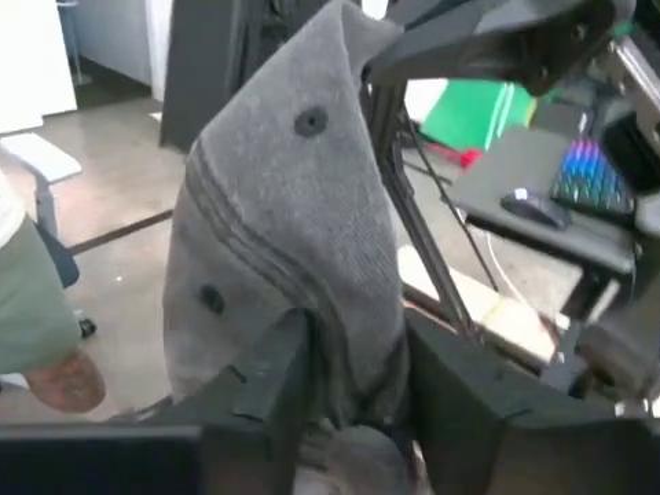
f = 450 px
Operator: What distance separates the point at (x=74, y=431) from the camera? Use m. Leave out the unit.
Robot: 0.034
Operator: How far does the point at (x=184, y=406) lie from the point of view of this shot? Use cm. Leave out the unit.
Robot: 6.1
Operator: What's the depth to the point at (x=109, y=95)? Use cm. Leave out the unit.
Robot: 384.3
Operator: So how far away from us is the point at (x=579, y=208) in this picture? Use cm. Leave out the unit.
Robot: 89.7
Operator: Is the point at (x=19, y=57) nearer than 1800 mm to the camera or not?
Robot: No
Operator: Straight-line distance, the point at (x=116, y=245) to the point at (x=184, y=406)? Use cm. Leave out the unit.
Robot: 229.5
